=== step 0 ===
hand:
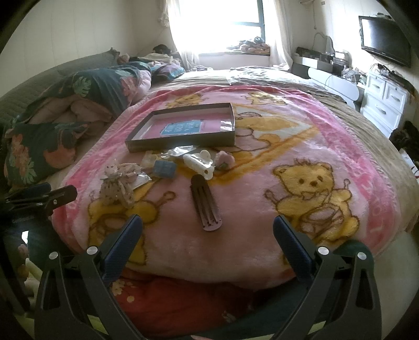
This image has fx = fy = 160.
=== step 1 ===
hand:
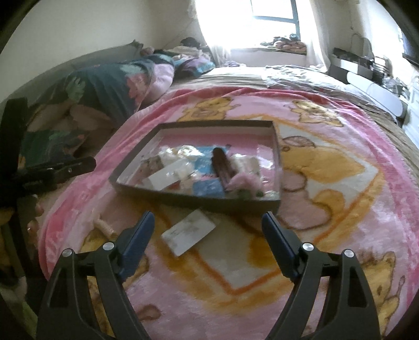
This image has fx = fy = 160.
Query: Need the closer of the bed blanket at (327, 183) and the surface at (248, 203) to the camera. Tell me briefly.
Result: Should be the surface at (248, 203).
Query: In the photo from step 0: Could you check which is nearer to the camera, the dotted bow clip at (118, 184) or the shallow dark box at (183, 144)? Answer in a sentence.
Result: The dotted bow clip is nearer the lens.
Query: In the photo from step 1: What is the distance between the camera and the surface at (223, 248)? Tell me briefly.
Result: 183 millimeters, roughly.
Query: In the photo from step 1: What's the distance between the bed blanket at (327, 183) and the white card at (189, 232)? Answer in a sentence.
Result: They're about 244 millimeters apart.
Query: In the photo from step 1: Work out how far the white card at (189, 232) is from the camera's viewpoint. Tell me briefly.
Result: Roughly 197 millimeters.
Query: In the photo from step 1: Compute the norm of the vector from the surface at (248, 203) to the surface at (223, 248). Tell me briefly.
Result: ~65 millimeters
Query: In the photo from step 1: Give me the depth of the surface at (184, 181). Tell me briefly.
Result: 260 millimeters, roughly.
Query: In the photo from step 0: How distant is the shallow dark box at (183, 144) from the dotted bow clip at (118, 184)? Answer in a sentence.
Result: It comes to 190 millimeters.
